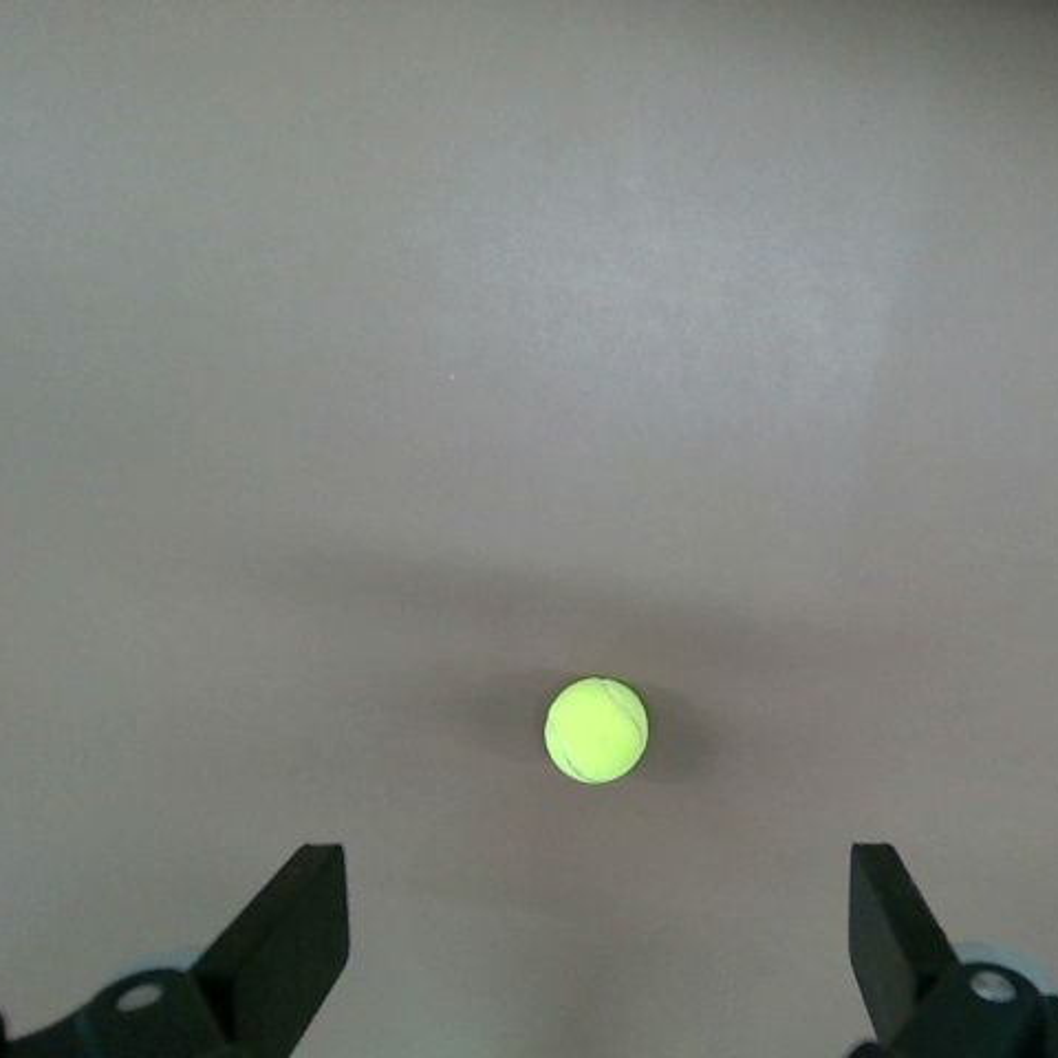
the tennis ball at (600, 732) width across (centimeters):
6.6
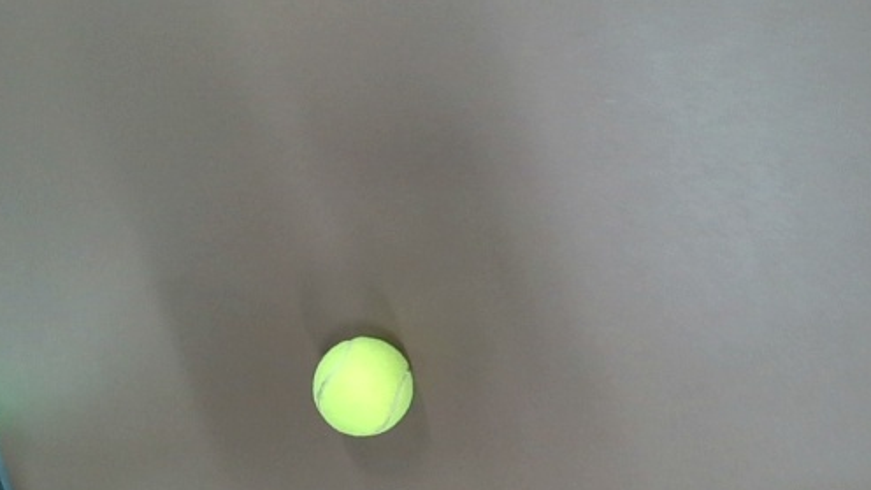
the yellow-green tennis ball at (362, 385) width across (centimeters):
6.1
